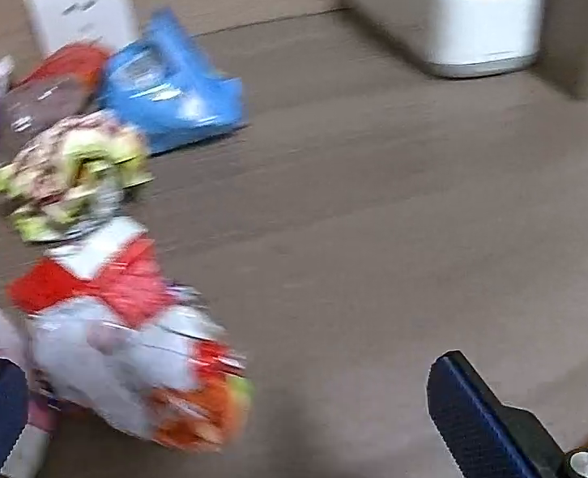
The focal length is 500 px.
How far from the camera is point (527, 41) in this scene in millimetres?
358

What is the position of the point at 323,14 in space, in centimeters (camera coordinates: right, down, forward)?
(3.5, -22.4, 46.5)

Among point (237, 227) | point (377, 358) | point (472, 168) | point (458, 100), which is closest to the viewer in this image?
point (377, 358)

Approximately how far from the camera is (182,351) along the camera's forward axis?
7.00 inches

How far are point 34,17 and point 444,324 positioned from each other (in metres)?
0.411

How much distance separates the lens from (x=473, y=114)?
33.6 cm

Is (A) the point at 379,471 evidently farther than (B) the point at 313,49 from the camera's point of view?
No

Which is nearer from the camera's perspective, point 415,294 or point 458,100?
point 415,294

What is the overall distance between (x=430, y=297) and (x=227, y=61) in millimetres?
275

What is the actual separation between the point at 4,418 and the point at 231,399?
3.97 inches

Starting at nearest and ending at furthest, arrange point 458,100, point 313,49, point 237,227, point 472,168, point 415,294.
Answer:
point 415,294 < point 237,227 < point 472,168 < point 458,100 < point 313,49

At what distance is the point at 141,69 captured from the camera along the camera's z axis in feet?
0.900

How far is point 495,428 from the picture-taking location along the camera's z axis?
0.276 ft

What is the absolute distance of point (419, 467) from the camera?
0.573 ft

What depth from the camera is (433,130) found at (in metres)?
0.323

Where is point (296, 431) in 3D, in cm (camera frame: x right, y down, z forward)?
(0.2, 7.6, 18.7)

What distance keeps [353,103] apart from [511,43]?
5.80 inches

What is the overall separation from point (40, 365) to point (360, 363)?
0.128m

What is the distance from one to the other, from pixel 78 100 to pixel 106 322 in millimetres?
217

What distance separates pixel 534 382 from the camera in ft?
0.644

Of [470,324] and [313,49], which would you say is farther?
[313,49]

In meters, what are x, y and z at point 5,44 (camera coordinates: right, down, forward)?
(-0.261, -0.180, 0.377)

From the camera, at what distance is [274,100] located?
35.3cm
